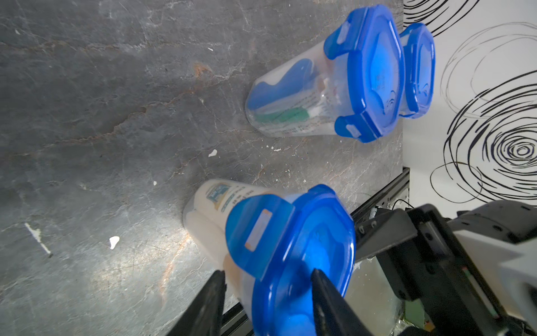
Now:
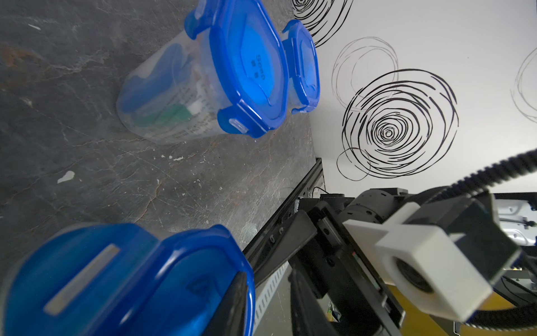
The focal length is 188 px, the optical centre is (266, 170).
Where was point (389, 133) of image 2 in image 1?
[524, 150]
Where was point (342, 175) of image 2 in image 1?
[436, 192]
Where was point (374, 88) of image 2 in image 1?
[509, 90]
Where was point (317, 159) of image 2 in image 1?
[404, 168]
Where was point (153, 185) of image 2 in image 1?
[258, 169]
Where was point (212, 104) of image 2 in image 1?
[331, 110]
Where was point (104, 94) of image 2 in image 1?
[239, 95]
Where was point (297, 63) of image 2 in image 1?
[413, 70]
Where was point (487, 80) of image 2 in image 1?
out of view
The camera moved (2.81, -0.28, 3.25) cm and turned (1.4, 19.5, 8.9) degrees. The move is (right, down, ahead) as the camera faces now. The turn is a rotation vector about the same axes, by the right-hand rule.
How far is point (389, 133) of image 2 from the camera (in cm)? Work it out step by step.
Match in image 1: (524, 150)
Lens distortion: small
Without the rotation = (524, 150) rotated by (-1.4, -19.5, -8.9) degrees = (391, 135)
Disparity in x = 391 - 389 = 2 px, too small to triangulate
Depth ~ 61.4 cm
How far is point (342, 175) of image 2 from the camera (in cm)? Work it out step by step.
Match in image 1: (436, 192)
Lens distortion: small
Without the rotation = (436, 192) rotated by (-1.4, -19.5, -8.9) degrees = (346, 175)
Disparity in x = 346 - 342 = 4 px, too small to triangulate
Depth ~ 73.2 cm
